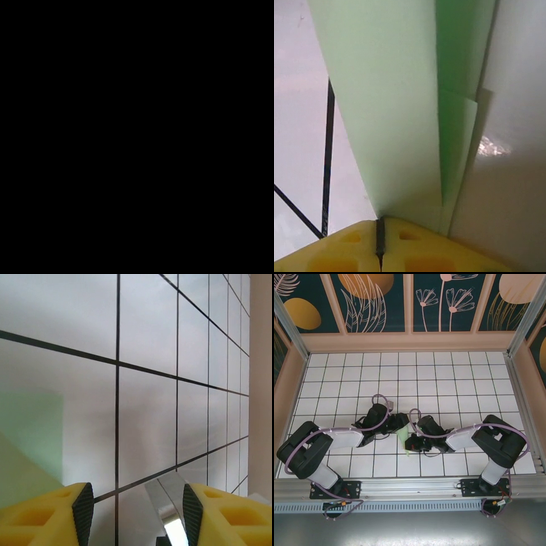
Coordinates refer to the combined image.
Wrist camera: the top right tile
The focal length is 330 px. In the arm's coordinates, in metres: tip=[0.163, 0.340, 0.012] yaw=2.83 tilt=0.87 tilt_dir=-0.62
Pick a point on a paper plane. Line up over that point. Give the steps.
Paper plane: pixel (383, 54)
Where the gripper would land: (393, 232)
Gap right in the picture ≈ 0.002 m
Gap up in the picture ≈ 0.051 m
Picture right, in the arm's axes = (cos(yaw), sin(yaw)) = (cos(2.83), sin(2.83)) = (-0.952, 0.307)
Picture up, in the arm's axes = (-sin(yaw), cos(yaw)) = (-0.307, -0.952)
Move = gap right * picture right + gap up * picture up = 0.002 * (-0.952, 0.307) + 0.051 * (-0.307, -0.952) = (-0.018, -0.048) m
Goal = tip + move = (0.163, 0.340) + (-0.018, -0.048) = (0.145, 0.292) m
Distance to move = sqrt((-0.018)^2 + (-0.048)^2) = 0.051 m
Lined up before moving (within 0.02 m)? 0.051 >= 0.02, so no
